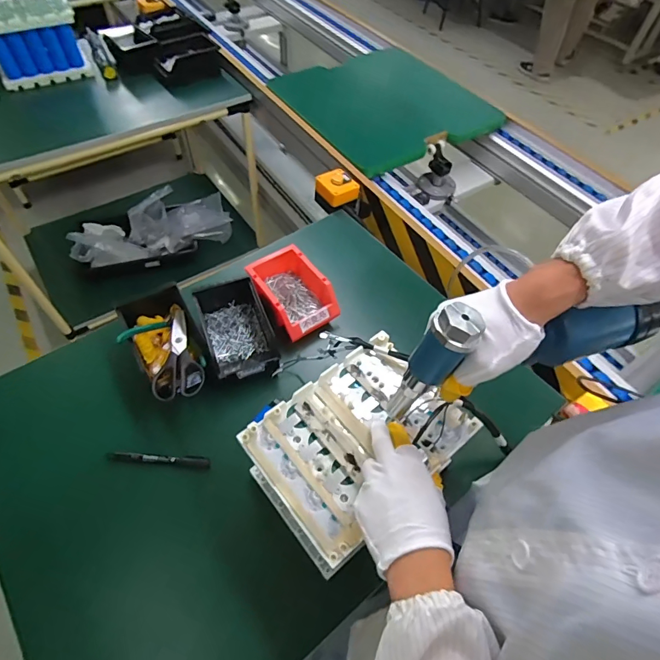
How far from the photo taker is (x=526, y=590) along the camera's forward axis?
297mm

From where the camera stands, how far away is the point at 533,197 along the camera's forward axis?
122.5cm

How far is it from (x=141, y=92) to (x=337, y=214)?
86.3 centimetres

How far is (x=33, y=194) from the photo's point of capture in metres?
2.285

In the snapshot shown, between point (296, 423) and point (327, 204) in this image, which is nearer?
point (296, 423)

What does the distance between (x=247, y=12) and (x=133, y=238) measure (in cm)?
134.0

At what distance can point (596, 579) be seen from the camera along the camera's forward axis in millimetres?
236

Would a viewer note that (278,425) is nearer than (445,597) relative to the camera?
No

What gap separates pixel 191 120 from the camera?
4.319ft

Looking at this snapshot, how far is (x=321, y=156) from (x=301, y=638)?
1.042 metres

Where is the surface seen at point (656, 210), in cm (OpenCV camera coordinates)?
(25.7, -9.4, 33.1)

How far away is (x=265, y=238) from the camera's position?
1804mm

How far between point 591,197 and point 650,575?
110.8 centimetres

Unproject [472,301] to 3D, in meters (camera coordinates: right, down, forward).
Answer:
(0.138, -0.027, 0.406)

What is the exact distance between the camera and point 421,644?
0.297 metres

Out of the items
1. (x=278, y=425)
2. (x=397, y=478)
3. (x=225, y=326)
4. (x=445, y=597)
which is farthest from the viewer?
(x=225, y=326)

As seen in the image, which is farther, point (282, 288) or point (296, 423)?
point (282, 288)

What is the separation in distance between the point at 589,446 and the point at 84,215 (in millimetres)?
2095

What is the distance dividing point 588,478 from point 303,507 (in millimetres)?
276

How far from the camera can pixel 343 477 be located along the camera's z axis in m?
0.474

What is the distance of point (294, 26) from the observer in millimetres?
2006

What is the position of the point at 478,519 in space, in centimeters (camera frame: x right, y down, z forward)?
(13.8, 17.6, 39.0)

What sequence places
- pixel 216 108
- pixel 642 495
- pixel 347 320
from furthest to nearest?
pixel 216 108 → pixel 347 320 → pixel 642 495
